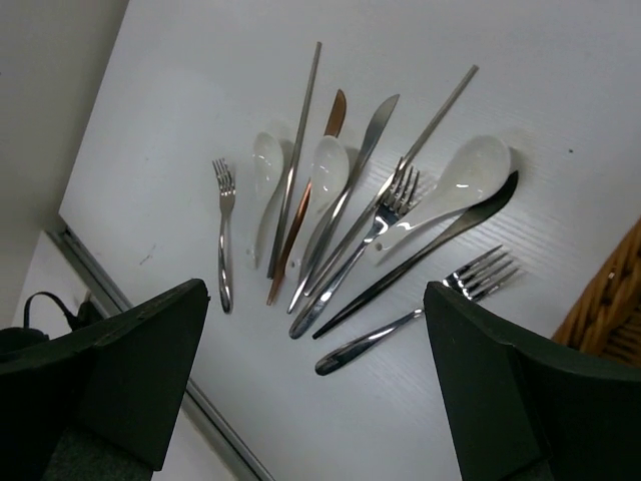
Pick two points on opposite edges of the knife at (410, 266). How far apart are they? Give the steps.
True size ≈ 18.6 cm
Edges: (333, 328), (517, 183)
Size in pixels = √((517 − 333)² + (328 − 183)²) = 234 px
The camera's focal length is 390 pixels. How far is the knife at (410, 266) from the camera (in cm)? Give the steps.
Depth = focal length × true size / size in pixels = 390 × 18.6 / 234 = 31.0 cm
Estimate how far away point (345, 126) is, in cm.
35.4
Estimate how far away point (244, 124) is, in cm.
42.3
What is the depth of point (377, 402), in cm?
31.5
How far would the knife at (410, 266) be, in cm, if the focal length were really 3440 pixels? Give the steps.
Depth = focal length × true size / size in pixels = 3440 × 18.6 / 234 = 273.4 cm
